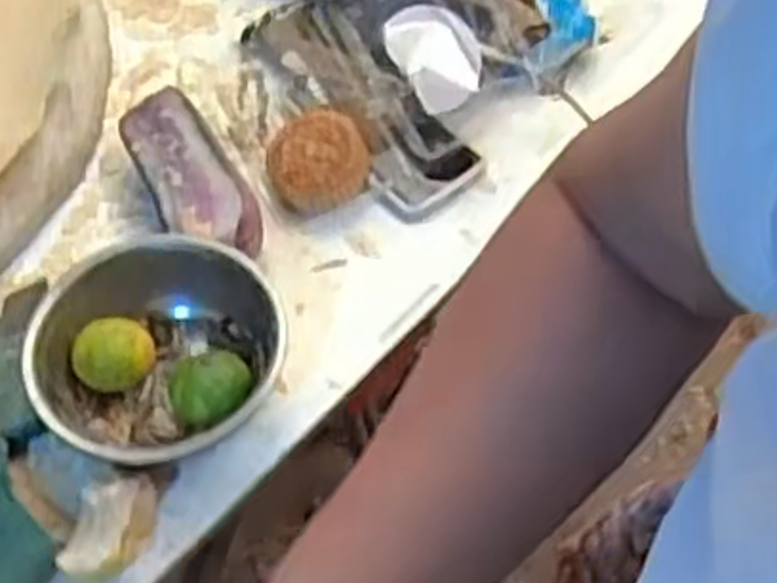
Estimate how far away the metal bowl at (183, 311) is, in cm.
77.3
